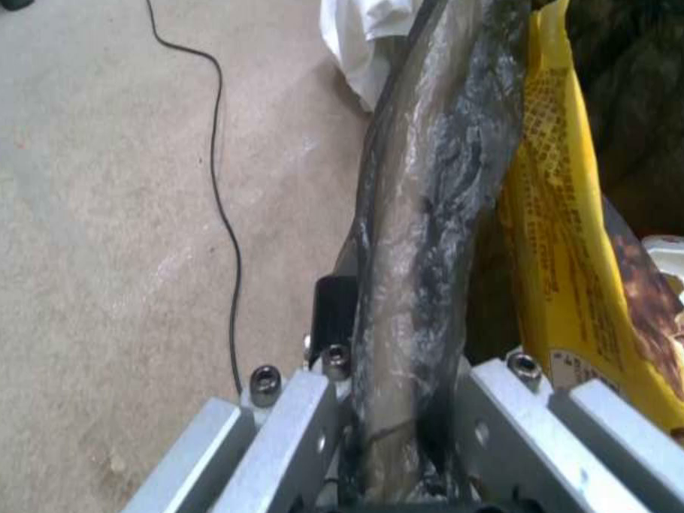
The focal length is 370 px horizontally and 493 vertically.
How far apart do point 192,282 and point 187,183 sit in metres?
0.191

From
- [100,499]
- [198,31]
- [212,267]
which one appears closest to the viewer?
[100,499]

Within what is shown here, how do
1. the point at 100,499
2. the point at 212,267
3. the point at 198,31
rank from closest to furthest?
the point at 100,499 → the point at 212,267 → the point at 198,31

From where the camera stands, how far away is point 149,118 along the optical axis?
819 millimetres

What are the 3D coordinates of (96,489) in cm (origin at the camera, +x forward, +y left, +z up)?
(44.5, 30.3, -21.6)

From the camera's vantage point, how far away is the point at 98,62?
3.060ft

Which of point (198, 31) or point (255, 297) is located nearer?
point (255, 297)

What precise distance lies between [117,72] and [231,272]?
2.006 feet

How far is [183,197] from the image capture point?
69.5 centimetres

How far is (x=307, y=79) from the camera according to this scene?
895 mm

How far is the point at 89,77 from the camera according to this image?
899 mm

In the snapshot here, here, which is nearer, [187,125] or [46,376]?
[46,376]

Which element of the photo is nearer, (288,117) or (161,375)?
(161,375)

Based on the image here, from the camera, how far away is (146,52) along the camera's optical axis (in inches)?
37.63

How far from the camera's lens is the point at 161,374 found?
520 millimetres

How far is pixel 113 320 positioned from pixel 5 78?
727 millimetres

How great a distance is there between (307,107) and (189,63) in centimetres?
34.4

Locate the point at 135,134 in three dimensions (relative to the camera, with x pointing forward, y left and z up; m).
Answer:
(0.791, 0.452, 0.200)

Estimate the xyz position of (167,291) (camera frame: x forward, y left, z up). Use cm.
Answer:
(59.0, 28.3, -4.2)

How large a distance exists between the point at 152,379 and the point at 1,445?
7.37 inches

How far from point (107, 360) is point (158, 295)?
0.100m

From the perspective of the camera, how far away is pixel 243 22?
1.022m

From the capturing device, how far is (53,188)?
2.319 ft
